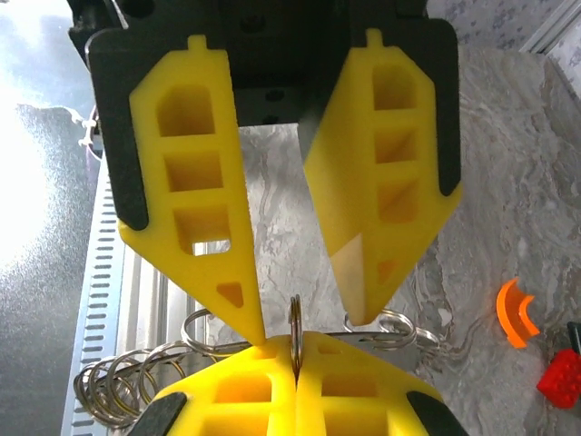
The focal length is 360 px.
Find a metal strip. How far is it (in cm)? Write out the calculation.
Pixel: (95, 338)
Opposite edges: (80, 297), (119, 302)
Size in the image = √((119 - 80)² + (302 - 297)²) = 39 px
Physical size ≈ 4.1 cm
Distance from the camera = focal length × physical size / size in the image = 360 × 4.1 / 39 = 37.8 cm
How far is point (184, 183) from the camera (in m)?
0.080
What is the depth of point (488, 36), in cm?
76.8
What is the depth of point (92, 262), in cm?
39.4
